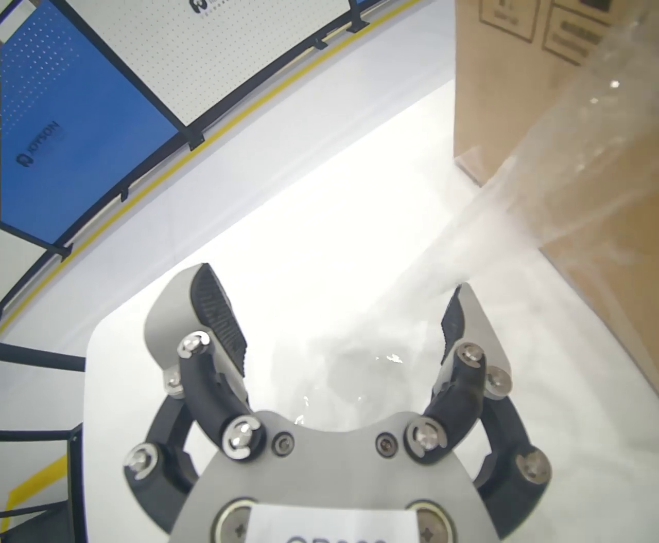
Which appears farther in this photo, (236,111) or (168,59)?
(236,111)

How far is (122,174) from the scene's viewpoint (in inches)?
67.69

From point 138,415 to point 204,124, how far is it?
6.919ft

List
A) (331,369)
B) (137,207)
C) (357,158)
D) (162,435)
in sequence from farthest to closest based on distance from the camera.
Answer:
(137,207), (357,158), (331,369), (162,435)

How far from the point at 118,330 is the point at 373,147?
343 mm

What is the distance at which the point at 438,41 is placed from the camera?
1304mm

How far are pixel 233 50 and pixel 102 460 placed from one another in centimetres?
212.6

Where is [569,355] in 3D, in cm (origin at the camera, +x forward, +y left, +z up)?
(12.6, -12.8, -4.6)

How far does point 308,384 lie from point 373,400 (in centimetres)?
4.7

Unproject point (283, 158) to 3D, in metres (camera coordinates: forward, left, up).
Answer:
(1.347, 0.284, 0.624)

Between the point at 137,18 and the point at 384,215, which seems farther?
the point at 137,18

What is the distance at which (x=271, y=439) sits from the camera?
0.203 feet

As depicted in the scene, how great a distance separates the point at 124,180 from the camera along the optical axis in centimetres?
175.4

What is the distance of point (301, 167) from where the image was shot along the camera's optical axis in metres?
1.26

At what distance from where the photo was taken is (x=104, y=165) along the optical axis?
5.322ft

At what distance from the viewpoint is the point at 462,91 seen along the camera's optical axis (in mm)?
148

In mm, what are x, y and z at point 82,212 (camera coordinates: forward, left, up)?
(1767, 1941, 448)

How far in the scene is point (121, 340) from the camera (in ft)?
0.85

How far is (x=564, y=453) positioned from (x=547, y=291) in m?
0.09

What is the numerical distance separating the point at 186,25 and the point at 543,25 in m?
2.06

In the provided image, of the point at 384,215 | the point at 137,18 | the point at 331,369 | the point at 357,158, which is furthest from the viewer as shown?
the point at 137,18

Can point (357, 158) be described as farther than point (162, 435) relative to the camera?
Yes

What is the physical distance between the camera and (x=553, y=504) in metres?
0.10
